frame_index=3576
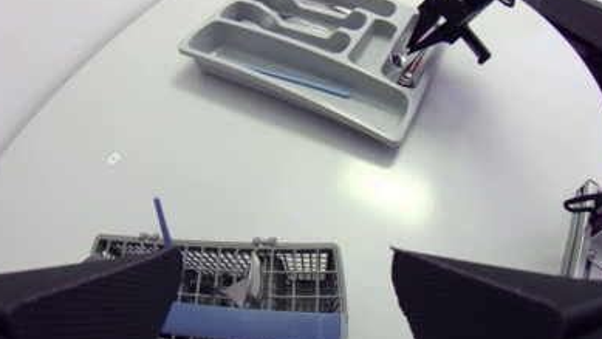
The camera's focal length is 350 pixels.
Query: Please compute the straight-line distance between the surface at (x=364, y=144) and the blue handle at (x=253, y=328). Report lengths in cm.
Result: 34.0 centimetres
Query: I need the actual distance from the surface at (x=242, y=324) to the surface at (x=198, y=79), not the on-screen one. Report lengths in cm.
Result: 46.5 centimetres
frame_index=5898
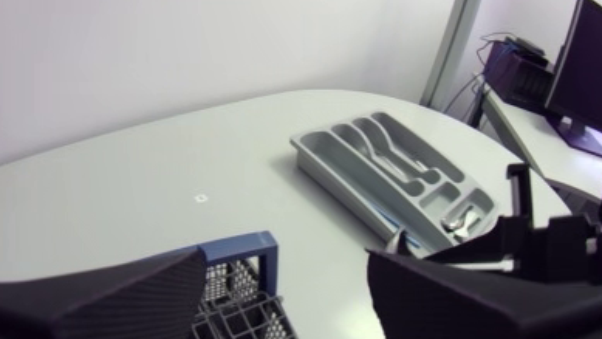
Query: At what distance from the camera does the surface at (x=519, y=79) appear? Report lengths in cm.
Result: 116.6 centimetres
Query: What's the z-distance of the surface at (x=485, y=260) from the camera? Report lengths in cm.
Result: 23.2 centimetres
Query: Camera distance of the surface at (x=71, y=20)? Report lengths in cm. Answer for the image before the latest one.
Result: 53.4 centimetres
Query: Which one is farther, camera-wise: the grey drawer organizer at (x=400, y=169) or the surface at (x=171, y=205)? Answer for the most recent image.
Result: The grey drawer organizer at (x=400, y=169)
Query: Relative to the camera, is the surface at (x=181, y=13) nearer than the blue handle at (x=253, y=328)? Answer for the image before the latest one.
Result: No
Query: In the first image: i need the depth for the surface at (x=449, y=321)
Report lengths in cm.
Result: 7.2 centimetres
